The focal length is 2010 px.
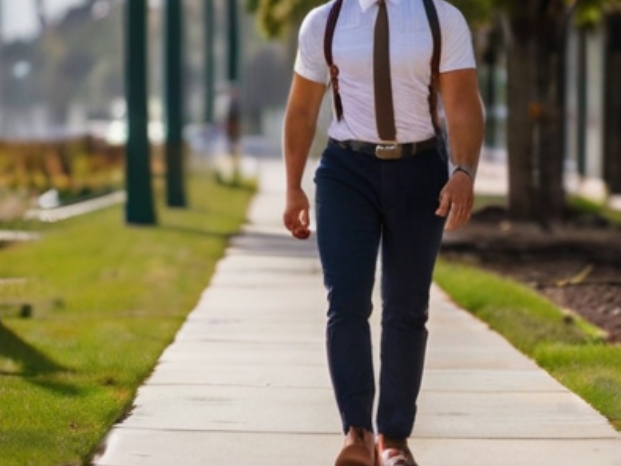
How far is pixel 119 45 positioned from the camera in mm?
36055

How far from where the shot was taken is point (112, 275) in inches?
645

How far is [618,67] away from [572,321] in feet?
64.2

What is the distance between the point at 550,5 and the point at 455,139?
14.6m

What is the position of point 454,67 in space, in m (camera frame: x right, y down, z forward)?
(0.49, -0.57, 6.83)

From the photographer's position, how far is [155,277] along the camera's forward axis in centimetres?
1554

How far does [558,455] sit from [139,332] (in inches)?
169

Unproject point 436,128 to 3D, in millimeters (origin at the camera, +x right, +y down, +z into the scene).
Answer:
(439, -362, 6949)

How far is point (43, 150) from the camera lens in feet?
90.4

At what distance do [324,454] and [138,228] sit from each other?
14854 millimetres

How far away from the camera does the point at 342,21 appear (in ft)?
22.5

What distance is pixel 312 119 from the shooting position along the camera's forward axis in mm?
6986

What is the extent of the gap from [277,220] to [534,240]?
4.80 m

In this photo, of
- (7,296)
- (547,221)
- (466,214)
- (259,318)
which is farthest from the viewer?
(547,221)

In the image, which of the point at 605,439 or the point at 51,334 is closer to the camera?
the point at 605,439

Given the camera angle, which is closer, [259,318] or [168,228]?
[259,318]

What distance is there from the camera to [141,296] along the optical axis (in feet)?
45.8

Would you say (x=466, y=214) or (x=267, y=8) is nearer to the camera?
(x=466, y=214)

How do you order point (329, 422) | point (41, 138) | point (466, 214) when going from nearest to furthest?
1. point (466, 214)
2. point (329, 422)
3. point (41, 138)

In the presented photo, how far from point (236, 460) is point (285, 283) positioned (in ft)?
25.0

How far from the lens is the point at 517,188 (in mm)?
22025

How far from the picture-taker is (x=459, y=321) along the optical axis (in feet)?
39.9

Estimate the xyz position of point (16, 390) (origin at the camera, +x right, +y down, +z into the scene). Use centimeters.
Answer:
(-127, 68, 868)
